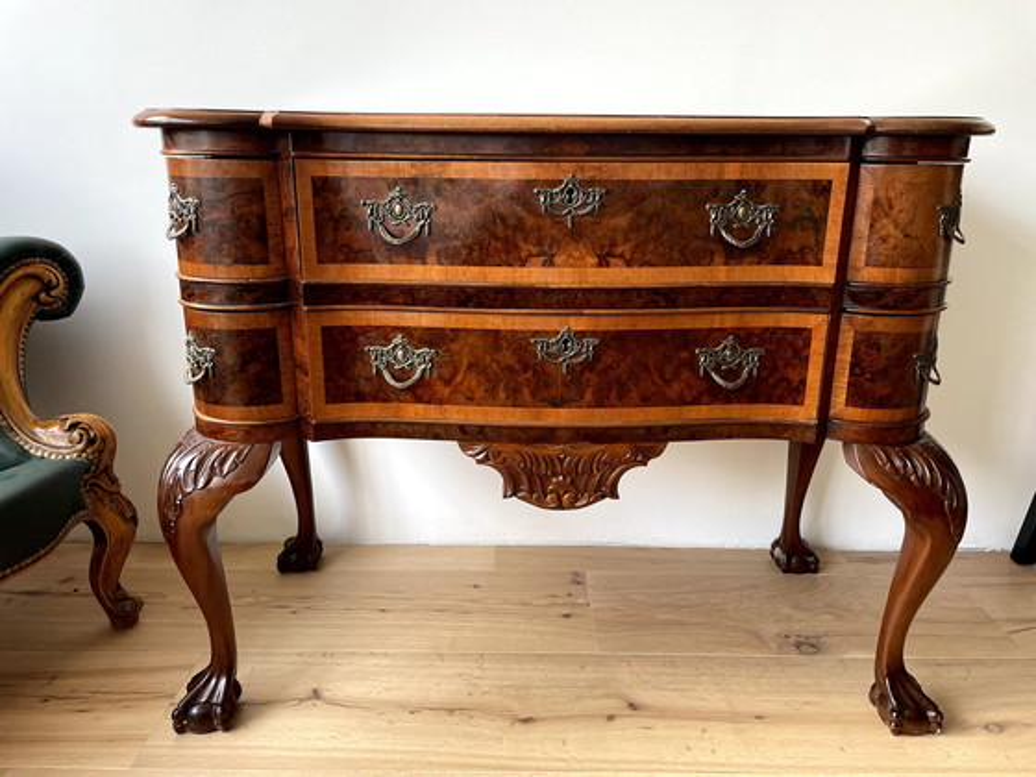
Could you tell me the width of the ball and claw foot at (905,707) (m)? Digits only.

0.08

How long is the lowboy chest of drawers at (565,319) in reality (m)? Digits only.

1.03

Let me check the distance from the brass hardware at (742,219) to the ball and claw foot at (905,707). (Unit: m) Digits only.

0.81

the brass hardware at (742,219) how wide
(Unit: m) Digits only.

0.09

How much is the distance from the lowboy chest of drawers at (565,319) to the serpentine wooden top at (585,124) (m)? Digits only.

0.27

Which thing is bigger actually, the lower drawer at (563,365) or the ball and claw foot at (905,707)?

lower drawer

